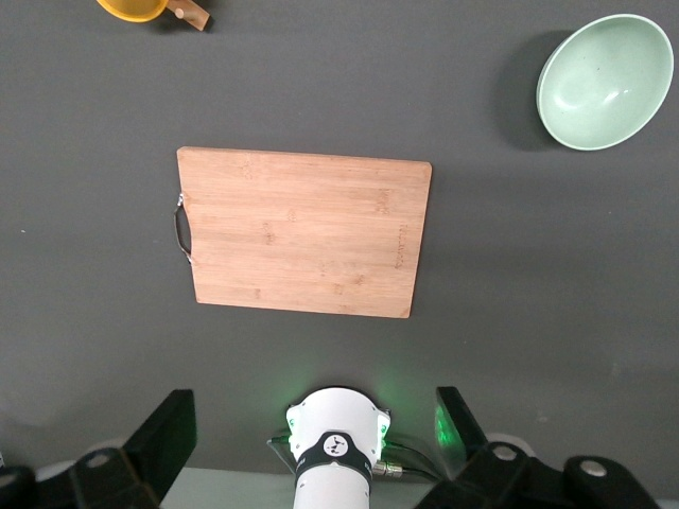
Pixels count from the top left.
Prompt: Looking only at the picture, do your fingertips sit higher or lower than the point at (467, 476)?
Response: Higher.

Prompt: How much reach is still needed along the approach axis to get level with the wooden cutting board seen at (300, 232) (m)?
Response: Approx. 0.417 metres.

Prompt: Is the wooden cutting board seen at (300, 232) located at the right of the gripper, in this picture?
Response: No

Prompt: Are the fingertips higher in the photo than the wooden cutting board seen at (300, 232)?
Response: No.

